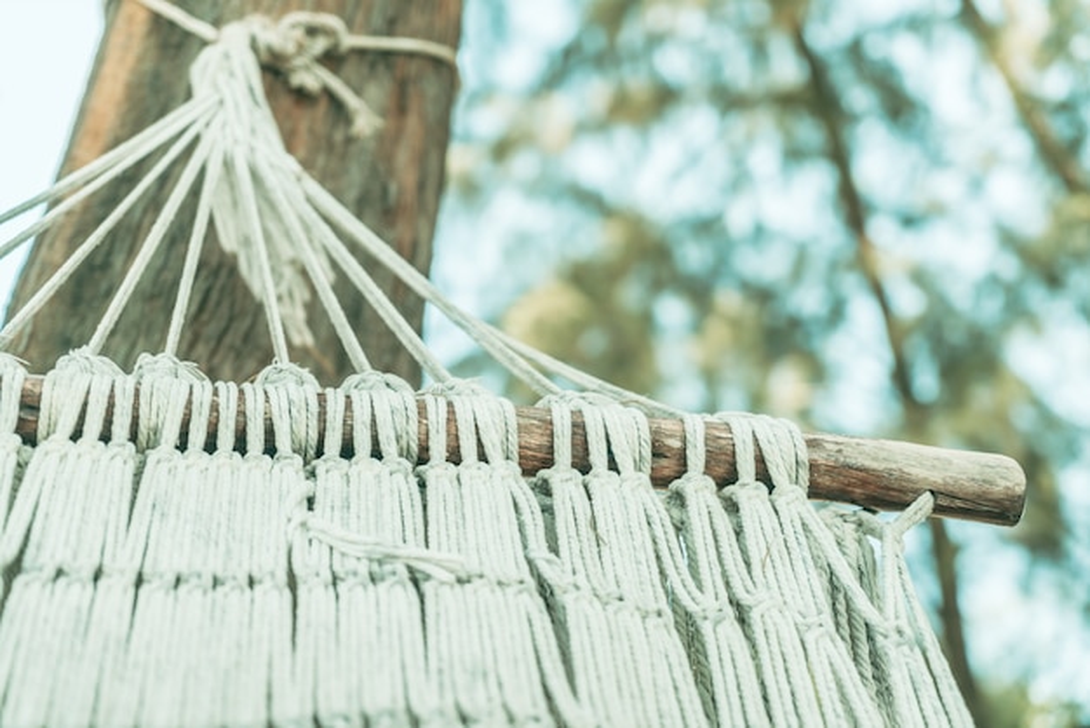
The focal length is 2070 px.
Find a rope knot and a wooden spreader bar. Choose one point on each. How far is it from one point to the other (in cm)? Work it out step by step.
Rope knot: pixel (305, 56), depth: about 154.4 cm
Wooden spreader bar: pixel (833, 460), depth: about 112.0 cm
Offset across the image: about 43.7 cm
Depth offset = 154.4 - 112.0 = 42.4 cm
Total distance = sqrt(offset across the image^2 + depth offset^2) = sqrt(43.7^2 + 42.4^2) = 60.9 cm
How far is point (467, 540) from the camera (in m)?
1.03
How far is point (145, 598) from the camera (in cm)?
96.4
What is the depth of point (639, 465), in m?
1.09
